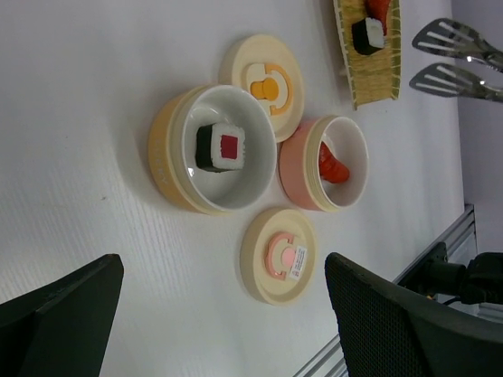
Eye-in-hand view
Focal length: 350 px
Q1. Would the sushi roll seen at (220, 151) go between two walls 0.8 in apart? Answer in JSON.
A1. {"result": false}

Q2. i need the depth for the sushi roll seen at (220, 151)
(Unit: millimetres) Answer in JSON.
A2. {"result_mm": 318}

